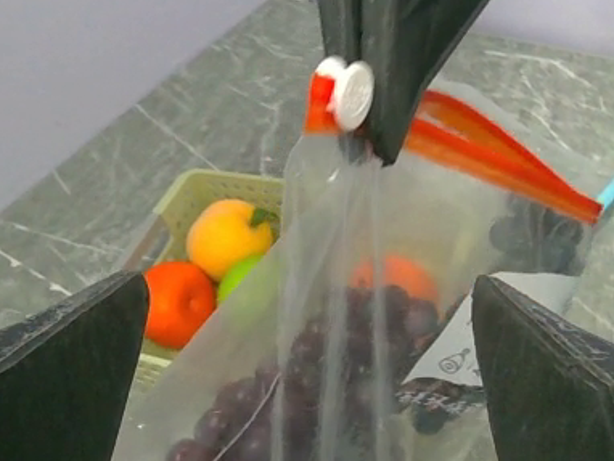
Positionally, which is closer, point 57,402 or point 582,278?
point 57,402

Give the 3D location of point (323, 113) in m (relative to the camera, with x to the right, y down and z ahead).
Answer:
(0.004, -0.026, 0.140)

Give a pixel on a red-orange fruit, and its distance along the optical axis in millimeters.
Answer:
(177,302), 548 millimeters

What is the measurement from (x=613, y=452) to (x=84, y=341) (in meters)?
0.088

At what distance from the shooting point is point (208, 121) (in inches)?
32.71

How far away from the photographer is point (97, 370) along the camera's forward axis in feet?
0.394

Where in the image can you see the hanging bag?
(335, 355)

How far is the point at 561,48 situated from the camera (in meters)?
0.803

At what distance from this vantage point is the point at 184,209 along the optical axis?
627mm

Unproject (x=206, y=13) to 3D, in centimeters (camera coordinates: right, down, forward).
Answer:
(-15.0, -32.5, 93.9)

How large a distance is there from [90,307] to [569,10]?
853 mm

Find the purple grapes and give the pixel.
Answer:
(286,444)

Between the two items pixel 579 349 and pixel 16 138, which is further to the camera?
pixel 16 138

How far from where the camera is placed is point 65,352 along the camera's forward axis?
108 mm

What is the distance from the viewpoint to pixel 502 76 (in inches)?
30.86

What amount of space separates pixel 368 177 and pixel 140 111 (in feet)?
2.520

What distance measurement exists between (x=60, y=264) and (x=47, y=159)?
0.593 ft

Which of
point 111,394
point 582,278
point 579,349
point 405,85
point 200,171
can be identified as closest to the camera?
point 579,349

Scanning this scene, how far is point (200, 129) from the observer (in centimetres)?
82.0

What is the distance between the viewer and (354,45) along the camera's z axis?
0.156 meters
